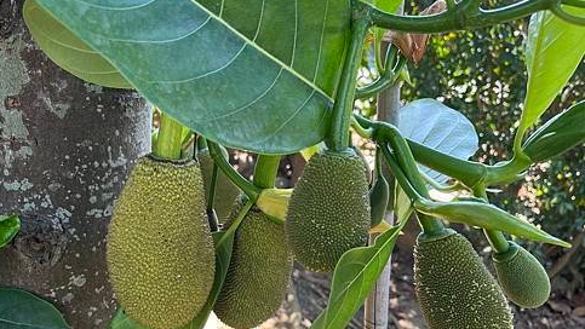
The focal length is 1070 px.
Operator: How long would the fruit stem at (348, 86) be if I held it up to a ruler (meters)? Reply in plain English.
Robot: Somewhere around 0.087 m.
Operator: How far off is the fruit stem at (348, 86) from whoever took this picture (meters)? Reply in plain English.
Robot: The fruit stem at (348, 86) sits about 0.674 m away.
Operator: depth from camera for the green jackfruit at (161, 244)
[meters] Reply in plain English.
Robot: Roughly 0.733 m from the viewpoint.
